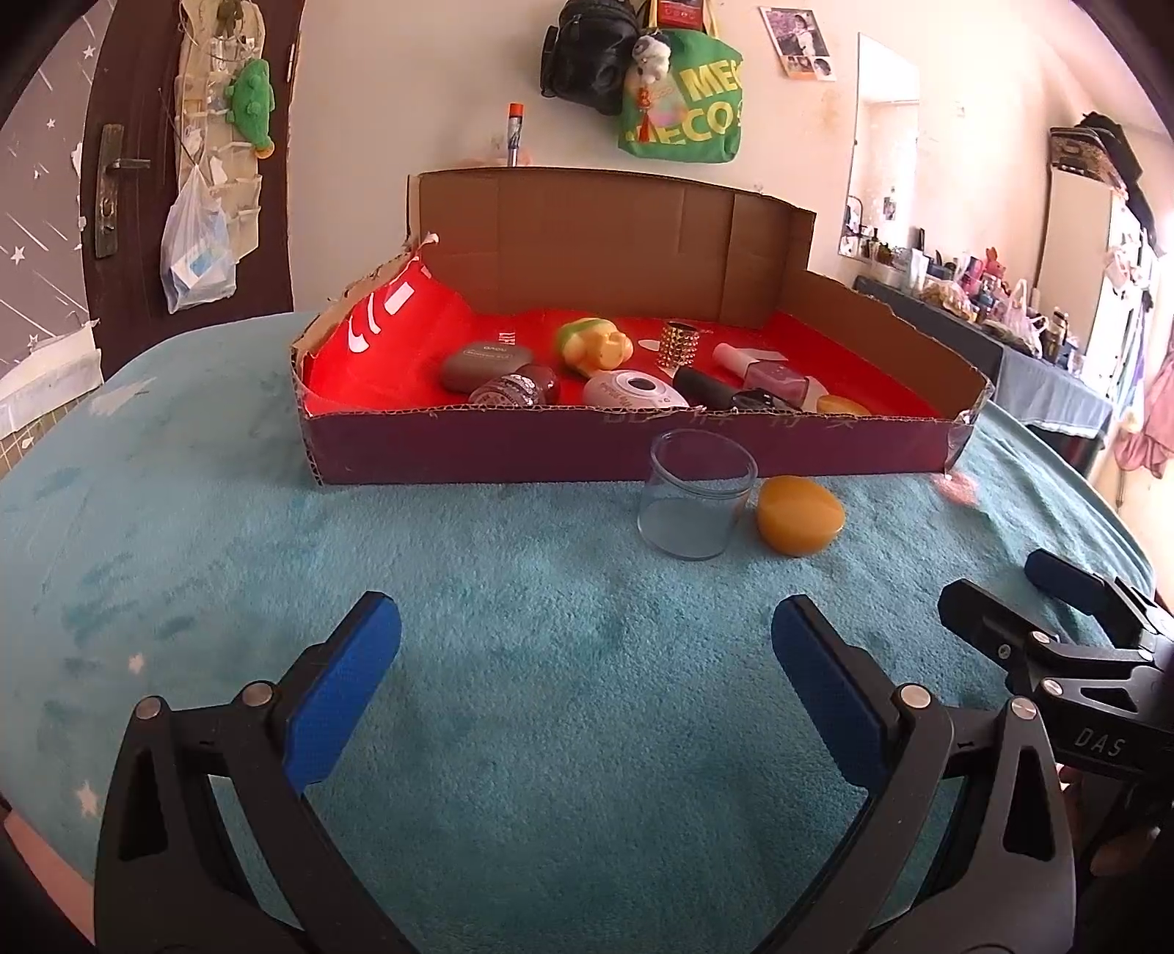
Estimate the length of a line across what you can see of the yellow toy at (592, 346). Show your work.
True span ≈ 3.9 cm
Opposite edges: (560, 356), (626, 336)
Apparent span = sqrt((626 - 560)^2 + (356 - 336)^2) = 69 px
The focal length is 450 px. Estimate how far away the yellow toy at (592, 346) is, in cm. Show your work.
Distance from the camera = focal length * true span / apparent span = 450 * 3.9 / 69 = 25.4 cm
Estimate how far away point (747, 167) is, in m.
1.048
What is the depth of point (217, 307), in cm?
77.1
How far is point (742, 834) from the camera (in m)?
0.076
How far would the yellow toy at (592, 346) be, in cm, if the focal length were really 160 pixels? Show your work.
Distance from the camera = focal length * true span / apparent span = 160 * 3.9 / 69 = 9.0 cm
